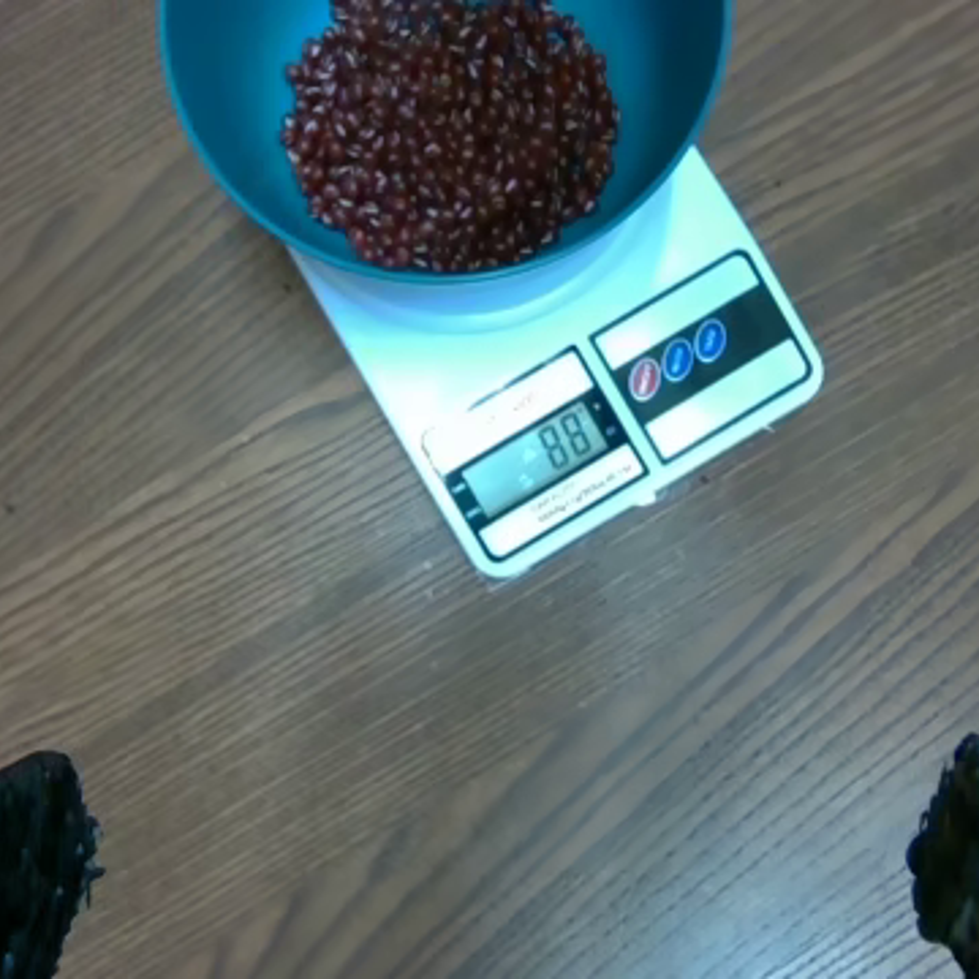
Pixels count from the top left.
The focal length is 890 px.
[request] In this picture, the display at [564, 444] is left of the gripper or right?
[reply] right
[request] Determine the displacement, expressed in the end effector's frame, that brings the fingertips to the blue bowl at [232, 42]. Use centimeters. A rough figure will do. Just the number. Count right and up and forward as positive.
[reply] -10, 8, 25
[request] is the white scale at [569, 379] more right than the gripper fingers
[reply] yes
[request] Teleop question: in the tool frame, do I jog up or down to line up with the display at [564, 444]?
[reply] down
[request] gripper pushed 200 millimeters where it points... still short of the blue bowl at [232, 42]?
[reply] yes
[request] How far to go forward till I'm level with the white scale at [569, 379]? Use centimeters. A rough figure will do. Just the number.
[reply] 25
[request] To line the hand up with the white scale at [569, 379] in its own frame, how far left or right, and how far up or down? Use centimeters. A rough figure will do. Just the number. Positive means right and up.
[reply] 2, -4
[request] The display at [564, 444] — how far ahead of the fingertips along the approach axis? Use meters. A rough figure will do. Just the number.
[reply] 0.23
